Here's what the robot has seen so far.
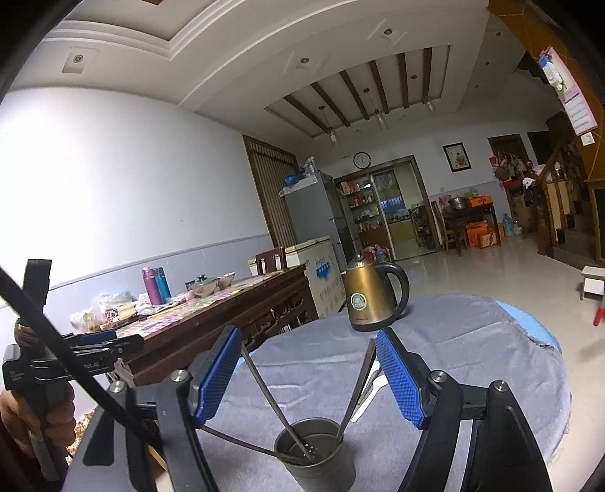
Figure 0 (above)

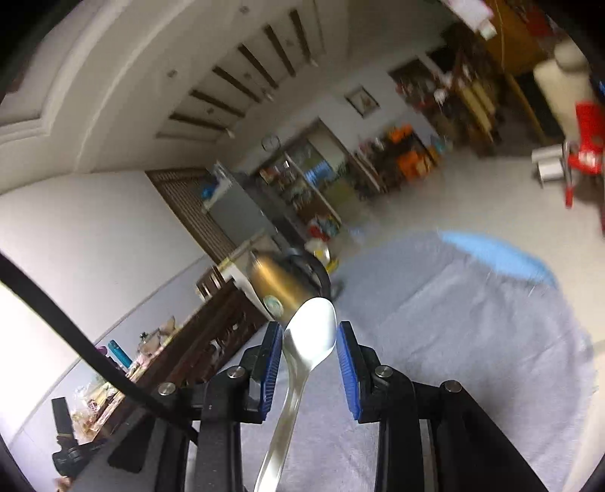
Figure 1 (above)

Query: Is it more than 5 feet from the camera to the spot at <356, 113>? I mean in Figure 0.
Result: yep
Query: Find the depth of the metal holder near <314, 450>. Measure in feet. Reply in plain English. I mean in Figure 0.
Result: The depth is 0.7 feet.
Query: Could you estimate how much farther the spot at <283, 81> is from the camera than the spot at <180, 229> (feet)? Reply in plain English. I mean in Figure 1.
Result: 1.9 feet behind.
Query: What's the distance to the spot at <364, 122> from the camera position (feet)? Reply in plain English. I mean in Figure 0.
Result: Approximately 11.7 feet.
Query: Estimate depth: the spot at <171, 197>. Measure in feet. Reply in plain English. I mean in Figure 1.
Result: That's 8.5 feet.
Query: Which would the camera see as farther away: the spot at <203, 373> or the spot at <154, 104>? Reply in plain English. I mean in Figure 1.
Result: Probably the spot at <154, 104>.
